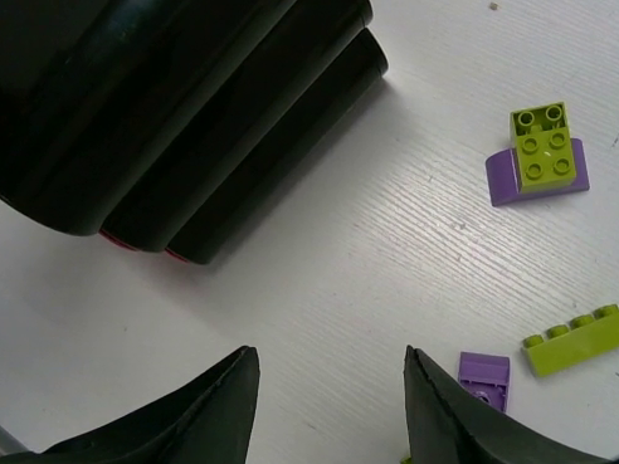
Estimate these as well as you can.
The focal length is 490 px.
Prompt: Of the two ends of the x-interval covering the purple brick near column 500, row 165 and the yellow-green lego near column 595, row 333, which, left or right, is set by the yellow-green lego near column 595, row 333?
Response: Right

Prompt: Suppose the yellow-green lego near column 595, row 333 slid a tiny bit left within the picture. Would its on-screen distance from the purple brick near column 500, row 165 grow?
Response: No

